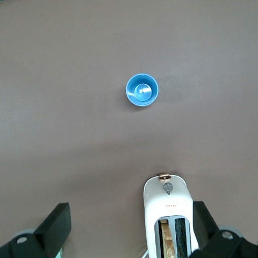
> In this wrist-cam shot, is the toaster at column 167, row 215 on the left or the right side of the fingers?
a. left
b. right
b
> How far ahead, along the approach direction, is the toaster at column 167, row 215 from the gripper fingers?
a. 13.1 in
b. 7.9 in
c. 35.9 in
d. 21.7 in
a
